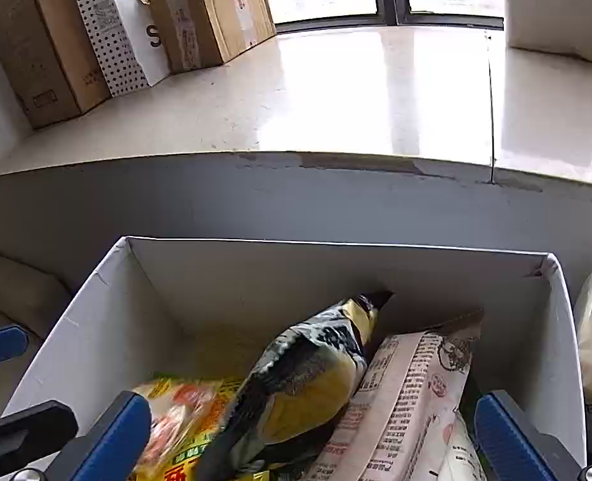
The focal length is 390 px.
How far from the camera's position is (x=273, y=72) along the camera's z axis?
50.7cm

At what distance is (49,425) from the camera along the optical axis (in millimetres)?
106

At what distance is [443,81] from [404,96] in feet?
0.212

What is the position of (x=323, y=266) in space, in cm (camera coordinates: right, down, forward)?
(1.6, 1.5, 22.9)

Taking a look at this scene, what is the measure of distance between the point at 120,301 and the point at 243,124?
20.2 centimetres

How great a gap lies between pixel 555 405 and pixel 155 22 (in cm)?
76.8

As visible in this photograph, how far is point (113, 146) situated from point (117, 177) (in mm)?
51

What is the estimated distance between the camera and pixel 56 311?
0.710 metres

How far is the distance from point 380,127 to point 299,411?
0.231 metres

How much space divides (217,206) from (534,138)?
0.286 m

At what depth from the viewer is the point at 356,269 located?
0.731ft

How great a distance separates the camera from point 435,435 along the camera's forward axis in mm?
146

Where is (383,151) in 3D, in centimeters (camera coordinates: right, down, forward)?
(6.2, -6.5, 27.1)

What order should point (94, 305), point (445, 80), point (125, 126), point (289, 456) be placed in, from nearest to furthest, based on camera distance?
point (289, 456), point (94, 305), point (445, 80), point (125, 126)

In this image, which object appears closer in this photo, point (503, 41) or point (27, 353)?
point (503, 41)

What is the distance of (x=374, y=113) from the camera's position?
1.075 ft

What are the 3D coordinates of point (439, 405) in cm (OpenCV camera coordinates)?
(6.6, 7.5, 15.9)

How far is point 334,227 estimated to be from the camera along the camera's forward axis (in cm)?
32.4

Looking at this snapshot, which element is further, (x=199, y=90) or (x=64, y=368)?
(x=199, y=90)

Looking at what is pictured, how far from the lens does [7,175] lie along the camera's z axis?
0.532 meters

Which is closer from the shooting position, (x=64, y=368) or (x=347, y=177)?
(x=64, y=368)

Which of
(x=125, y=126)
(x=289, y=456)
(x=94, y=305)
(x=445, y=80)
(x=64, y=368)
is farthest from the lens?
(x=125, y=126)

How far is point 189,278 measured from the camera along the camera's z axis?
0.911ft
